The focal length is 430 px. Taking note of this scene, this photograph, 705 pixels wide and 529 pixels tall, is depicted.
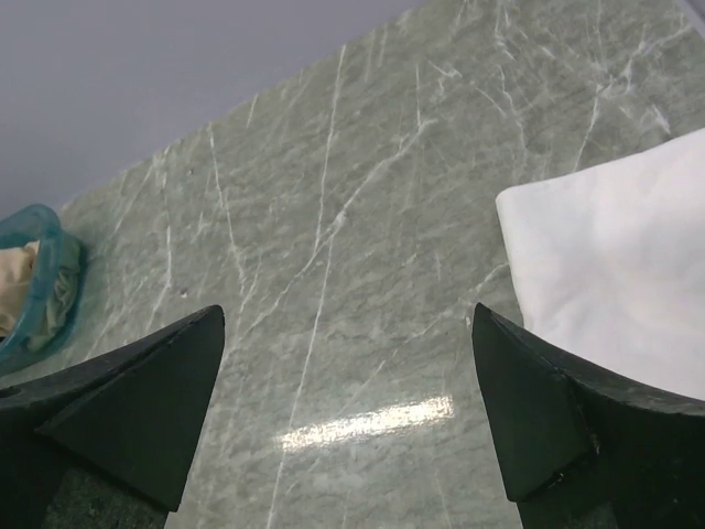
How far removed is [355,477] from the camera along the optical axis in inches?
14.52

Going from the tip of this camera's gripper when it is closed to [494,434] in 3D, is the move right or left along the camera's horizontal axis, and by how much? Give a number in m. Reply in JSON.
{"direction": "right", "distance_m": 0.043}

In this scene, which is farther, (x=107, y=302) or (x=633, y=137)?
(x=107, y=302)

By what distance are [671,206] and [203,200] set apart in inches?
21.15

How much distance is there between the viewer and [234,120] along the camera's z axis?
2.106 ft

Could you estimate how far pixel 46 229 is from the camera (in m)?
0.617

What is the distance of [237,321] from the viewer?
49.6cm

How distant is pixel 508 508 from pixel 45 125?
0.778m

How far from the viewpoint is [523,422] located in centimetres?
10.0

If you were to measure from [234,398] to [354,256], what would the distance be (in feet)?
0.645

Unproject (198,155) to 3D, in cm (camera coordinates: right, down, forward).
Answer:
(-24.5, -16.1, 65.2)

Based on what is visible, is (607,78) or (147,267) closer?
(607,78)

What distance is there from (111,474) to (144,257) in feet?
1.970

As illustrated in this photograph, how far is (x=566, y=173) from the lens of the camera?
0.382 meters

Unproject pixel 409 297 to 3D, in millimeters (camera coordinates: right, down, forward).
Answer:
(45, 32, 408)

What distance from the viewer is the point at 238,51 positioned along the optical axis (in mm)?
584

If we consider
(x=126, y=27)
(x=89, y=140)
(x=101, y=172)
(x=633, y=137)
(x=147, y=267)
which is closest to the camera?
(x=633, y=137)

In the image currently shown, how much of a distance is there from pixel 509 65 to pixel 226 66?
0.381m

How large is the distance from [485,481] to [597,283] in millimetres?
168

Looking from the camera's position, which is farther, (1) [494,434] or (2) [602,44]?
(2) [602,44]

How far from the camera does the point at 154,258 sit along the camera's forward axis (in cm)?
61.0

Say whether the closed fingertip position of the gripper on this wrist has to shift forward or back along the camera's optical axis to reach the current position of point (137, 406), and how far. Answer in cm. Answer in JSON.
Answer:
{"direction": "back", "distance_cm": 5.7}

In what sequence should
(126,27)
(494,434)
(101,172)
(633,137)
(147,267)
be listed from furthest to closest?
(101,172)
(147,267)
(126,27)
(633,137)
(494,434)

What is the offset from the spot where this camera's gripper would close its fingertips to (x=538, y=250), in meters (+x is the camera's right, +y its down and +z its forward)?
(0.142, -0.028, 0.185)

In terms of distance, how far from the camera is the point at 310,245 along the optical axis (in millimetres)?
488

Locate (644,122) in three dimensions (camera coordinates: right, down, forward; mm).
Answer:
(243, -120, 367)

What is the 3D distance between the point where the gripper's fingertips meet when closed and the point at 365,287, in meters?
0.286
